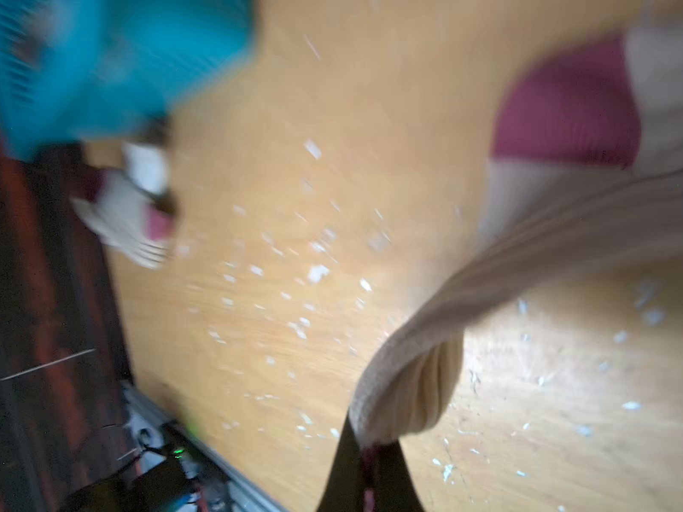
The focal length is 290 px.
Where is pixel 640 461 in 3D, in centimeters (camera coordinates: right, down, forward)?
(12.2, 7.8, 11.0)

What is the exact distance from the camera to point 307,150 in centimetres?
19.8

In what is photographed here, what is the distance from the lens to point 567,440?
0.125 metres

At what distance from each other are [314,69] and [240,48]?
59 mm

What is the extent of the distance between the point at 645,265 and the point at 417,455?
0.153 m

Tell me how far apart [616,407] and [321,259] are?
16.7cm

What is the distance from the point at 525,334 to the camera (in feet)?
0.425

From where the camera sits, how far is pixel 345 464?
0.069 metres

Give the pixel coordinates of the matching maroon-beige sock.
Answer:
(520,265)

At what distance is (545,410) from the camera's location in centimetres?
12.9

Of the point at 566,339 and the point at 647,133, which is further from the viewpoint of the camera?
the point at 566,339

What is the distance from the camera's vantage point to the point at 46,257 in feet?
1.767

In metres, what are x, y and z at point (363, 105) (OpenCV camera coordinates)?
(0.013, -0.081, 0.165)

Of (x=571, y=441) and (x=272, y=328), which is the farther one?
(x=272, y=328)

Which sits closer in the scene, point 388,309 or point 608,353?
point 608,353

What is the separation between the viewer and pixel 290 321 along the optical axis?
0.783 feet

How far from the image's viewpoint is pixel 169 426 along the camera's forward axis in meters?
0.461

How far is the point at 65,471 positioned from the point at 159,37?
2.486ft
